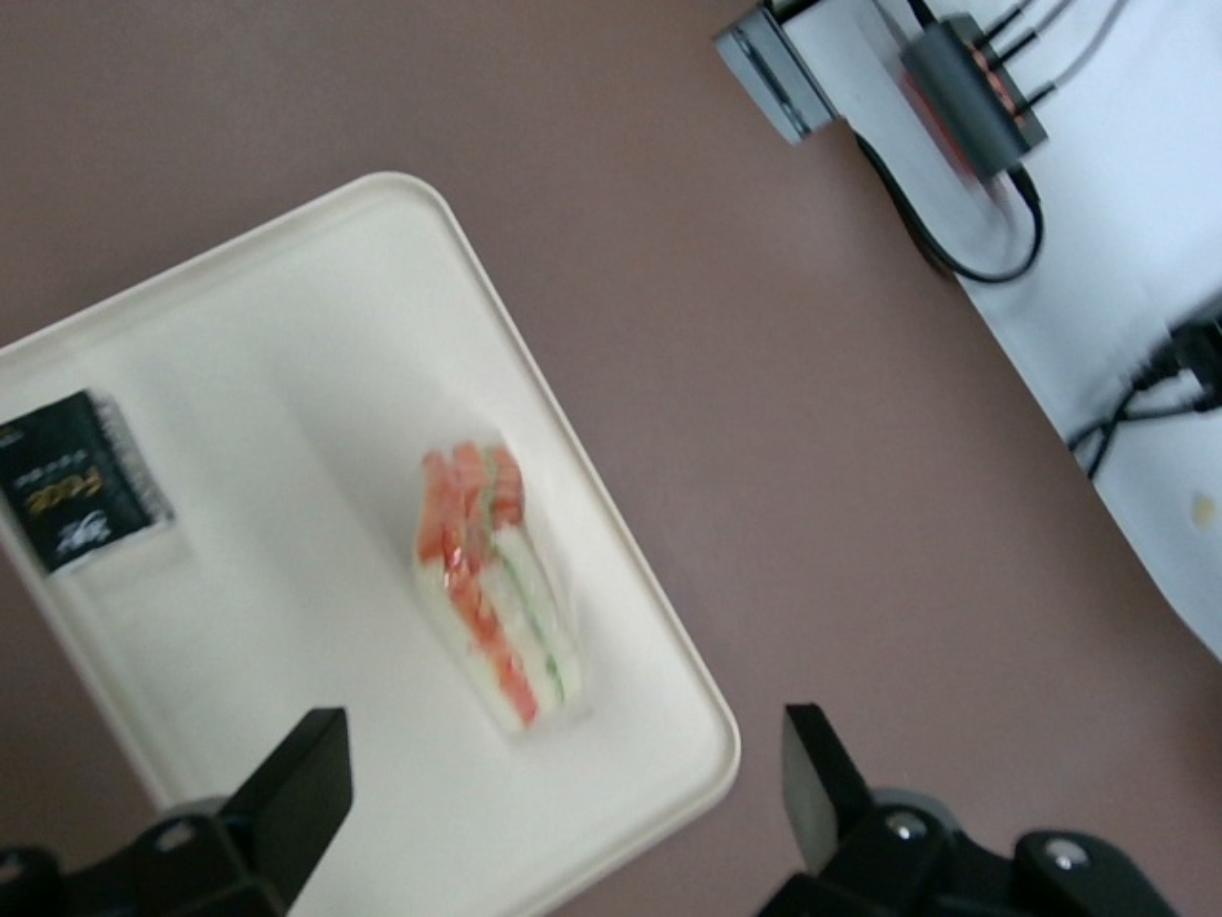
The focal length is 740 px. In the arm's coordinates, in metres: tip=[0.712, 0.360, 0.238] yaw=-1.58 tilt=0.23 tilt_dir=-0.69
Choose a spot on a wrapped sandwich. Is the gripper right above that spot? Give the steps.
Wrapped sandwich: pixel (495, 581)
Going straight down, the gripper lands at: (540, 585)
Offset right in the picture ≈ -0.023 m
Offset up in the picture ≈ 0.005 m
Picture right, in the arm's axes = (cos(yaw), sin(yaw)) = (cos(-1.58), sin(-1.58)) = (-0.009, -1.000)
Picture up, in the arm's axes = (-sin(yaw), cos(yaw)) = (1.000, -0.009)
Move = offset right × picture right + offset up × picture up = -0.023 × (-0.009, -1.000) + 0.005 × (1.000, -0.009) = (0.005, 0.023) m
New position = tip + move = (0.712, 0.360) + (0.005, 0.023) = (0.717, 0.383) m
Distance to move = √(0.005² + 0.023²) = 0.024 m
Lined up (within 0.02 m)? 0.024 ≥ 0.02, so no
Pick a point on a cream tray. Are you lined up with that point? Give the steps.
Cream tray: pixel (287, 438)
Going straight down, the gripper lands at: (540, 585)
Offset right in the picture ≈ -0.130 m
Offset up in the picture ≈ 0.079 m
Picture right, in the arm's axes = (cos(yaw), sin(yaw)) = (cos(-1.58), sin(-1.58)) = (-0.009, -1.000)
Picture up, in the arm's axes = (-sin(yaw), cos(yaw)) = (1.000, -0.009)
Move = offset right × picture right + offset up × picture up = -0.130 × (-0.009, -1.000) + 0.079 × (1.000, -0.009) = (0.080, 0.129) m
New position = tip + move = (0.712, 0.360) + (0.080, 0.129) = (0.792, 0.489) m
Distance to move = √(0.080² + 0.129²) = 0.152 m
Lined up (within 0.02 m)? 0.152 ≥ 0.02, so no
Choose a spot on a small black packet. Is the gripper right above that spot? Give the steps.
Small black packet: pixel (77, 482)
Going straight down, the gripper lands at: (540, 585)
Offset right in the picture ≈ -0.218 m
Offset up in the picture ≈ 0.057 m
Picture right, in the arm's axes = (cos(yaw), sin(yaw)) = (cos(-1.58), sin(-1.58)) = (-0.009, -1.000)
Picture up, in the arm's axes = (-sin(yaw), cos(yaw)) = (1.000, -0.009)
Move = offset right × picture right + offset up × picture up = -0.218 × (-0.009, -1.000) + 0.057 × (1.000, -0.009) = (0.059, 0.217) m
New position = tip + move = (0.712, 0.360) + (0.059, 0.217) = (0.771, 0.577) m
Distance to move = √(0.059² + 0.217²) = 0.225 m
Lined up (within 0.02 m)? 0.225 ≥ 0.02, so no
